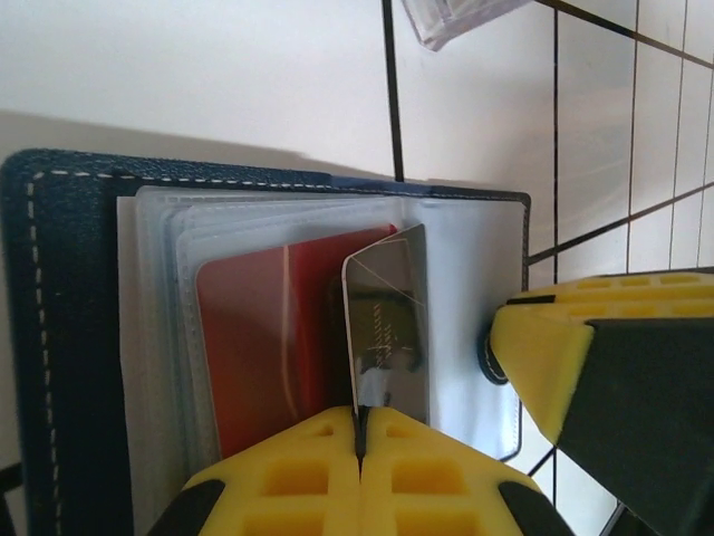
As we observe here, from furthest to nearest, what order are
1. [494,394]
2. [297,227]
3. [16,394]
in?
[494,394] > [297,227] > [16,394]

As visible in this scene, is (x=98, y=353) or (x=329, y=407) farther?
(x=329, y=407)

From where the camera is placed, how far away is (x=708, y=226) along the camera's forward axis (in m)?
0.420

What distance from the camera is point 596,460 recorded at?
114mm

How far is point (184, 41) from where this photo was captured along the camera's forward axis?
81 millimetres

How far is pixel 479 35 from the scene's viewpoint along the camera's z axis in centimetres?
14.2

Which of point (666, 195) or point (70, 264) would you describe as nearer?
point (70, 264)

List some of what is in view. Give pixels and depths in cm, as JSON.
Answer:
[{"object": "dark glossy credit card", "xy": [391, 325], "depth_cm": 10.9}, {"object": "red credit card", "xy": [251, 335], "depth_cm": 8.6}]

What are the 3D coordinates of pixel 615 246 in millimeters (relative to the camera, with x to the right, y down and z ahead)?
(147, -14, 248)

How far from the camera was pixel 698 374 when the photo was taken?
97 millimetres

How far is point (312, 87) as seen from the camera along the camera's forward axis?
0.332 feet

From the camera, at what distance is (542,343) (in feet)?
0.400

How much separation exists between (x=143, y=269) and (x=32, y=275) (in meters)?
0.015

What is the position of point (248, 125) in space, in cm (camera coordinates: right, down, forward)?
(-2.2, -3.0, 9.1)

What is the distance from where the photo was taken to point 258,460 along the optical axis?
0.070m

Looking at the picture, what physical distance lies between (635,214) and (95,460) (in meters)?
0.296

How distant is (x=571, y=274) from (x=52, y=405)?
0.208 metres
